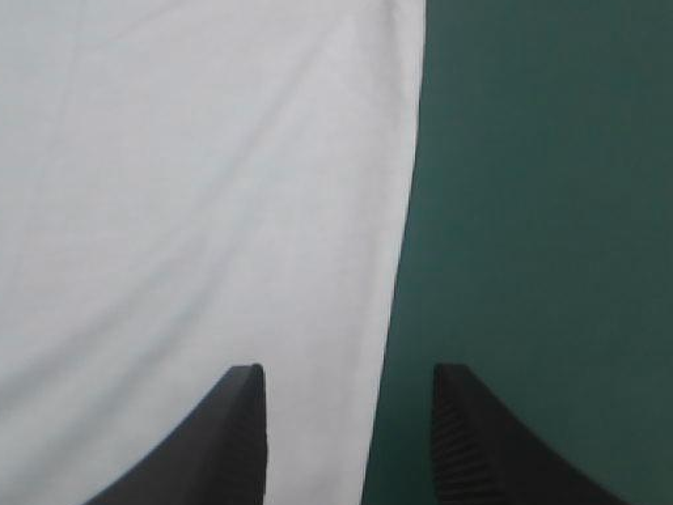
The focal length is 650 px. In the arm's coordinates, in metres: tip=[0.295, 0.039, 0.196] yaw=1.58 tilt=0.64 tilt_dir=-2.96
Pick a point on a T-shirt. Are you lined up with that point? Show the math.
T-shirt: pixel (143, 182)
Going straight down, the gripper lands at: (378, 416)
Offset right in the image ~ -0.097 m
Offset up in the image ~ 0.092 m
Image right, in the arm's axes = (cos(yaw), sin(yaw)) = (cos(1.58), sin(1.58)) = (-0.009, 1.000)
Image up, in the arm's axes = (-sin(yaw), cos(yaw)) = (-1.000, -0.009)
Move = offset right * image right + offset up * image up = -0.097 * (-0.009, 1.000) + 0.092 * (-1.000, -0.009) = (-0.091, -0.098) m
Goal = tip + move = (0.295, 0.039) + (-0.091, -0.098) = (0.204, -0.059) m
Distance to move = sqrt((-0.091)**2 + (-0.098)**2) = 0.134 m
Lined up (within 0.02 m)? 0.134 >= 0.02, so no
